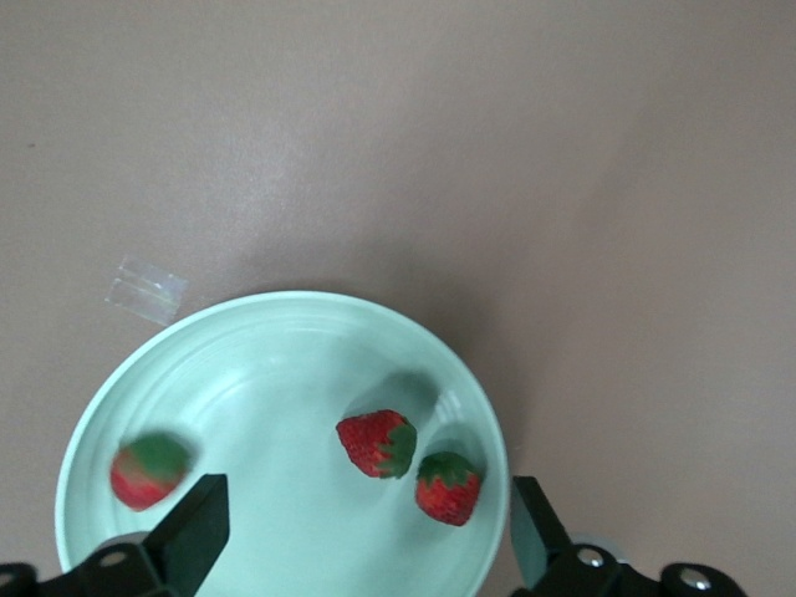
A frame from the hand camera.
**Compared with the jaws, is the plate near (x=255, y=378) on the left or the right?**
left

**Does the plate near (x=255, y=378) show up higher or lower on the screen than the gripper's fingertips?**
higher

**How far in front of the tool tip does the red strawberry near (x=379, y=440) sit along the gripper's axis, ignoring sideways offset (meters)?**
approximately 0.052 m

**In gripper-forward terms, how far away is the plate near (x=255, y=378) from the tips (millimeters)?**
approximately 67 mm

